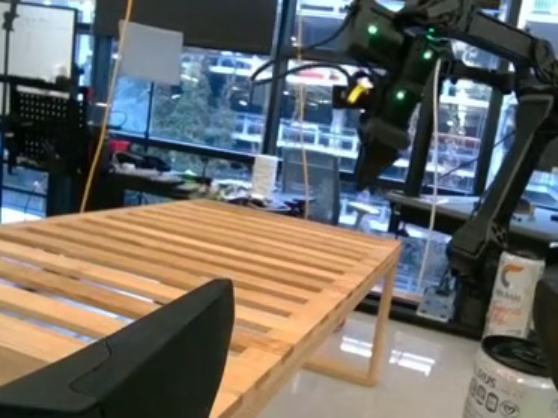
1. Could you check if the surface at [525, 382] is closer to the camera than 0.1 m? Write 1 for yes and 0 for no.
0
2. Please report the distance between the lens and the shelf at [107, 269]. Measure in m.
0.30
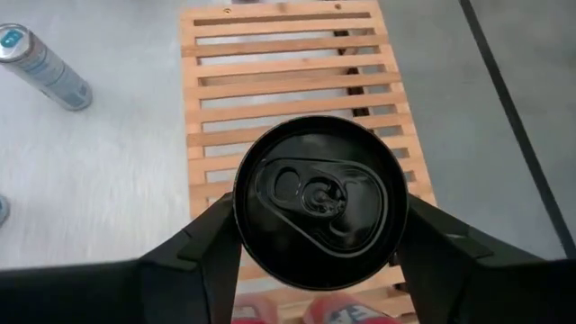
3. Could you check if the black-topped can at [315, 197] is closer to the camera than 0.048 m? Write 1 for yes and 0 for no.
0
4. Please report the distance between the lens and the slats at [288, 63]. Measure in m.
0.34
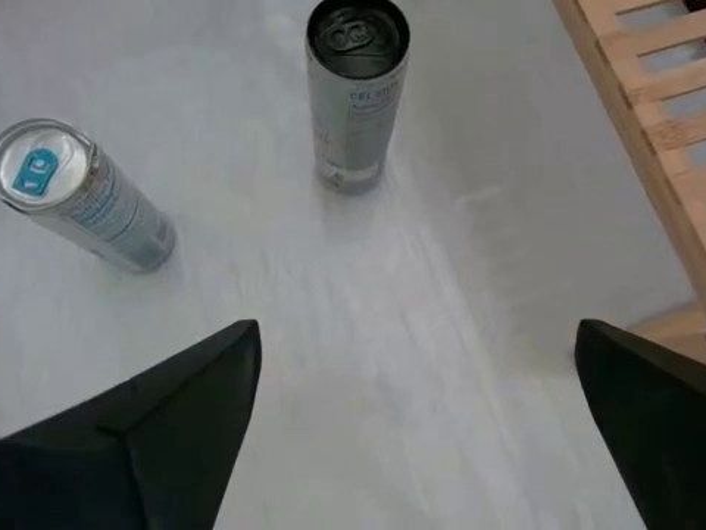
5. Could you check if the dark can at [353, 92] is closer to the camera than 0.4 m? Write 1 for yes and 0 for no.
1
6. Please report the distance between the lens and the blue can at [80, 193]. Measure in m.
0.25
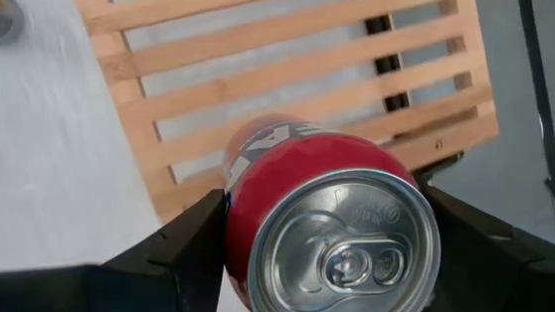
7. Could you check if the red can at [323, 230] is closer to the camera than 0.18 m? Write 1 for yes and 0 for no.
1
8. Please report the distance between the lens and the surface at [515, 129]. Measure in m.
1.31
